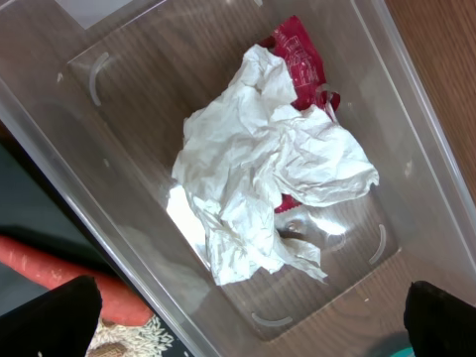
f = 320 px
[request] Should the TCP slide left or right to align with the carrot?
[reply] left
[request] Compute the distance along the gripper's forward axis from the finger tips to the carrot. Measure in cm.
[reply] roughly 10.5 centimeters
